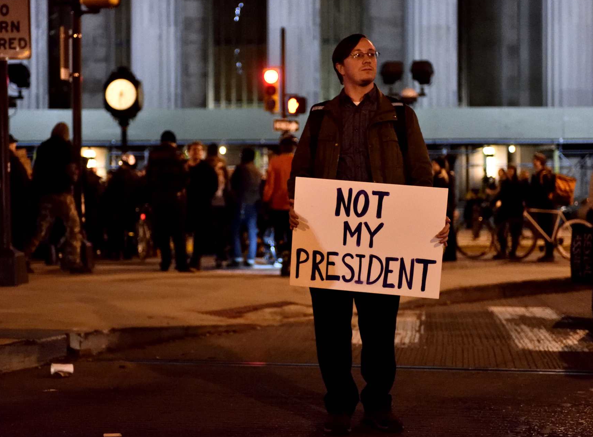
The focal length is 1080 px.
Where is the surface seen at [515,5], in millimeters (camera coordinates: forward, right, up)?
(39521, 8053, 7820)

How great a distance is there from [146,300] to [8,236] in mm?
2260

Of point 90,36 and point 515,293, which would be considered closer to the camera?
point 515,293

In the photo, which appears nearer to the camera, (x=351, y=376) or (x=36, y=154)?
(x=351, y=376)

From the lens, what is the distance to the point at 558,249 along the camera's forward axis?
61.1 feet

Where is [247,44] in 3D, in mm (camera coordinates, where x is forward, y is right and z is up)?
(39195, -1795, 6338)

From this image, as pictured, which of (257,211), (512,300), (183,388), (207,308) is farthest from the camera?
(257,211)

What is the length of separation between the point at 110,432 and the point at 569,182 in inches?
536

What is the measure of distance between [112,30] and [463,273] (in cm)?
2671

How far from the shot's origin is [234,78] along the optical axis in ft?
128

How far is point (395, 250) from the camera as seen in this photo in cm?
561

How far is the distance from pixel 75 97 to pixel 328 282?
9665 mm

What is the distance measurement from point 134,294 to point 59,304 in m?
1.32

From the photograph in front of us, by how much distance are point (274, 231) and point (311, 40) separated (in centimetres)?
2173

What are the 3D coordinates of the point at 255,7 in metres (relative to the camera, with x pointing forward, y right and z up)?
(39.16, -1.48, 7.69)

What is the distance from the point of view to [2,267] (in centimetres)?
1227

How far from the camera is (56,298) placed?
11067 millimetres

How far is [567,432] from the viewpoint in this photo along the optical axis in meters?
5.66

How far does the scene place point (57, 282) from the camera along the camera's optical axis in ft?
42.8

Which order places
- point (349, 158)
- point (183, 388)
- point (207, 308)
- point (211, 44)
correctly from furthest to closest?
1. point (211, 44)
2. point (207, 308)
3. point (183, 388)
4. point (349, 158)

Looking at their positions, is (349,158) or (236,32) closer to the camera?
(349,158)

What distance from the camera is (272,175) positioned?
14228 millimetres

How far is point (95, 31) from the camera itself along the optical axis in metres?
39.3
